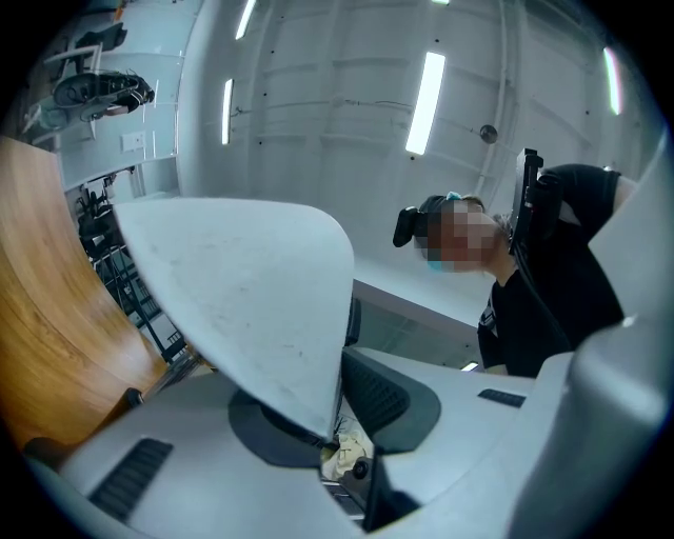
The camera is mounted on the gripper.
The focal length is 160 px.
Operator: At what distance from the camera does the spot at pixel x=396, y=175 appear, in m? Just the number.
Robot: 2.0
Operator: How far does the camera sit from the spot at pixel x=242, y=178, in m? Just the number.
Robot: 2.8
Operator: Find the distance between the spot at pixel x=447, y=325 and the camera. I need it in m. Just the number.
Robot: 1.5
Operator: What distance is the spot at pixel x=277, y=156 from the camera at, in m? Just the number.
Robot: 2.5
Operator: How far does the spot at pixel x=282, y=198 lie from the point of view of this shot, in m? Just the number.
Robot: 2.9
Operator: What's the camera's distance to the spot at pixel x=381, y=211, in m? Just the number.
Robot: 2.3
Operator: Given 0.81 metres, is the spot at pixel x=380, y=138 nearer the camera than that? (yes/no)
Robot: No.
